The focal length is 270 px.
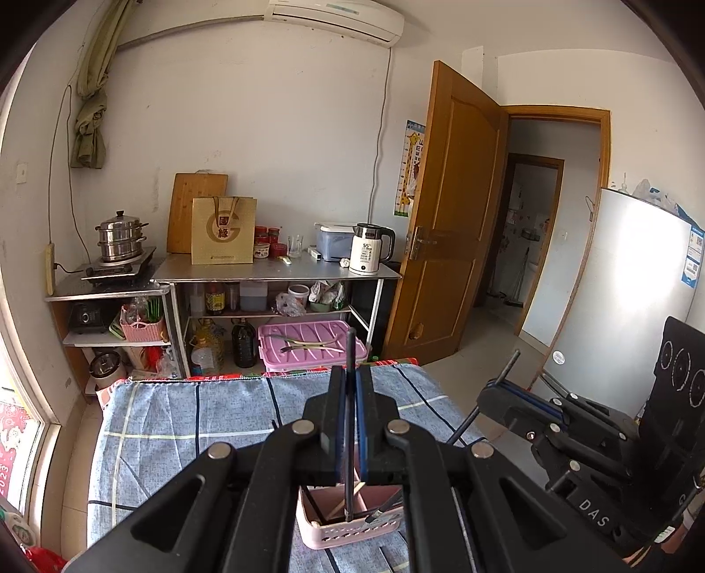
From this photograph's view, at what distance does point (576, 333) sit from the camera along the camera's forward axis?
736 mm

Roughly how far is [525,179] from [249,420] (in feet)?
12.19

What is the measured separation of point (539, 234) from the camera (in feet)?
10.21

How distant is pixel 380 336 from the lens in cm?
159.7

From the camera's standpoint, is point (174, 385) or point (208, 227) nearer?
point (174, 385)

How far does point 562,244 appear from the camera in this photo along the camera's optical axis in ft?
6.71

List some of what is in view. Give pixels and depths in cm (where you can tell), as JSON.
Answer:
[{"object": "thin black chopstick", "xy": [350, 396]}, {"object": "blue checked cloth", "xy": [198, 410], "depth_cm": 44.9}, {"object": "pink lidded bin", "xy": [308, 347], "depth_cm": 135.8}, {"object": "metal shelf", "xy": [277, 271], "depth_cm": 120.4}, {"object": "pink basket", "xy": [347, 531], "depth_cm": 25.3}]

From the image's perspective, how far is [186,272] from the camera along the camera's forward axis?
1.03 meters

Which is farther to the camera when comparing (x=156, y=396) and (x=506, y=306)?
(x=506, y=306)

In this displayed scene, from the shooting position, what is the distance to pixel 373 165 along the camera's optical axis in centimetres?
154.3

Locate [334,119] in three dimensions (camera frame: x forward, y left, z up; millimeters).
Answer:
(1323, 81, 1072)

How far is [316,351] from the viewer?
1.34 metres

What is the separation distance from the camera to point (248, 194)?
4.388 ft

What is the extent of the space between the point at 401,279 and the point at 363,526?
1.25m

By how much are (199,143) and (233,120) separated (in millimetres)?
220

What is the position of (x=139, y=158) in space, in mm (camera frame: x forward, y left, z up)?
(978, 1127, 782)

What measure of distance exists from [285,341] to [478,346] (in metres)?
1.79

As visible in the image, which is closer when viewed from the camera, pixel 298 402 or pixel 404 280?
pixel 298 402
